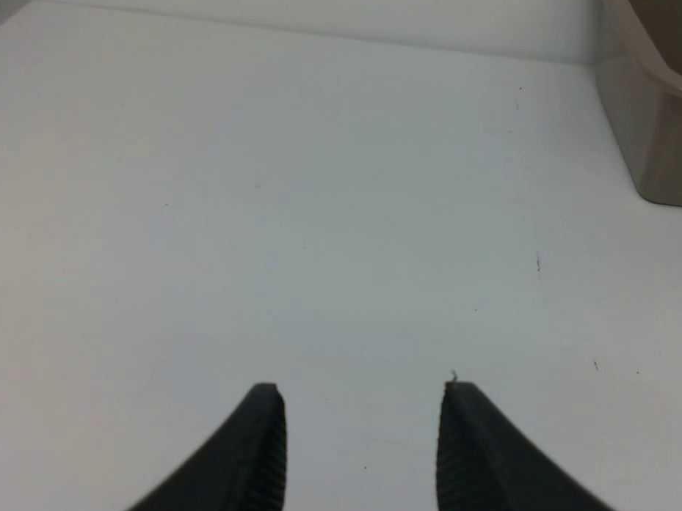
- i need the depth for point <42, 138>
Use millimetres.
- 399 mm
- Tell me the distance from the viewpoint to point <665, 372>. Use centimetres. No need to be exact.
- 30 cm
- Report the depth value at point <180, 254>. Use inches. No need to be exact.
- 13 in
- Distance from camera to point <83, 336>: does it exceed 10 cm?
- yes
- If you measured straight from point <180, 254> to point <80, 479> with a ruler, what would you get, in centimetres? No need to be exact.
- 13 cm
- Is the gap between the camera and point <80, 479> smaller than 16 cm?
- no
